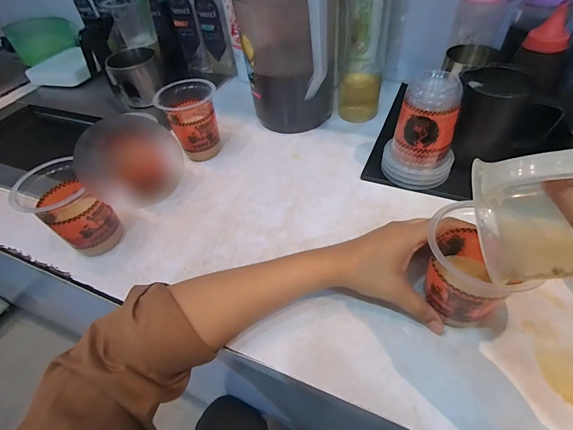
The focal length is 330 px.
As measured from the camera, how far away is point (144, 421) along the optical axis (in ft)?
0.886

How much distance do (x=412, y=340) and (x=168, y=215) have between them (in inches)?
13.79

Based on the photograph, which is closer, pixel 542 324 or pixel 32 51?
pixel 542 324

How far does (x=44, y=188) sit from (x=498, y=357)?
52.9 centimetres

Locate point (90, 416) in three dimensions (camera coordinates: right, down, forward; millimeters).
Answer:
(-151, 155, 253)

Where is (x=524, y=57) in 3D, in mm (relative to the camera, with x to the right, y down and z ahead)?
(322, -213, 440)

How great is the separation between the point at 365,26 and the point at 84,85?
2.105ft

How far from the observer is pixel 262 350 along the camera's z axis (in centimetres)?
32.7

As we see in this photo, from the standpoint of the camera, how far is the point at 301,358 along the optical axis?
12.57 inches

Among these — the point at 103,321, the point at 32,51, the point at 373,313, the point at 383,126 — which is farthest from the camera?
the point at 32,51

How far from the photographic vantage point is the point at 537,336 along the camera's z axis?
0.310 m

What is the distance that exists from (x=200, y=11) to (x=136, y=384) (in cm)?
67.9

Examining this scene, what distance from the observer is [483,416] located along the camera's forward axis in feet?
0.888

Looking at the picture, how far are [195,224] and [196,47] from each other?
49.2 cm

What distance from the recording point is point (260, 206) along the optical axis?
0.461 meters

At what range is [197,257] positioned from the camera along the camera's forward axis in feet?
1.352

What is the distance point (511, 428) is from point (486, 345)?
6.7cm

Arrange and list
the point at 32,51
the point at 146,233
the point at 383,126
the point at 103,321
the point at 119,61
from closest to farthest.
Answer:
1. the point at 103,321
2. the point at 146,233
3. the point at 383,126
4. the point at 119,61
5. the point at 32,51

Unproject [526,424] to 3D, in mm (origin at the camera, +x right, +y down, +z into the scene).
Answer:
(198, 173, 265)

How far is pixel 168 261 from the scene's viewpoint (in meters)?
0.414

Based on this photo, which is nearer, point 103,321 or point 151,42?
point 103,321

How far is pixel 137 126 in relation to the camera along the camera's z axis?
1.456 ft
